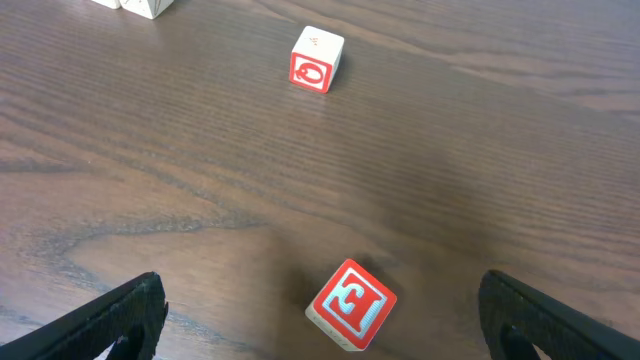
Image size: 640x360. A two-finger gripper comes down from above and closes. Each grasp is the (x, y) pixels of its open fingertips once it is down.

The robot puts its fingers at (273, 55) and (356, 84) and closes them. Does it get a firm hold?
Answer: Yes

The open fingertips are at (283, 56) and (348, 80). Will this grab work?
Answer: Yes

